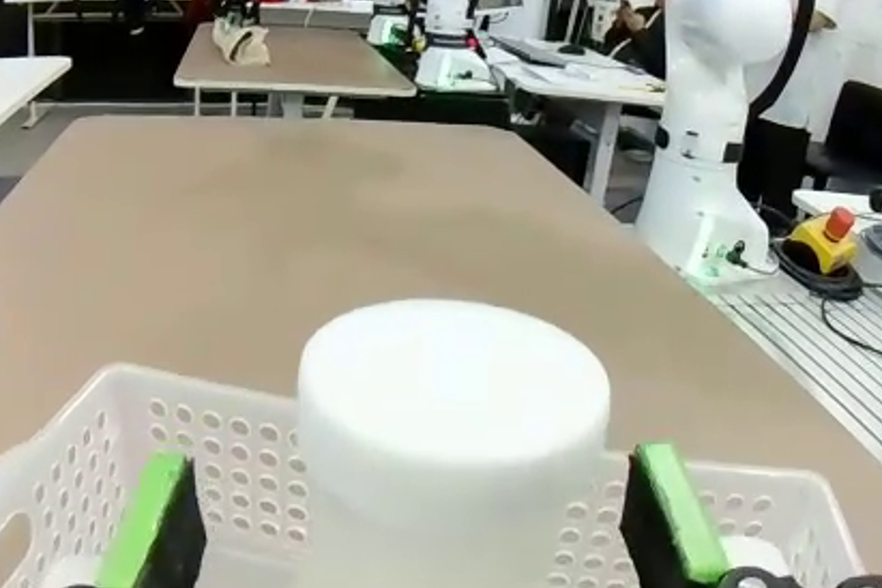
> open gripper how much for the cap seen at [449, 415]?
4.9 centimeters
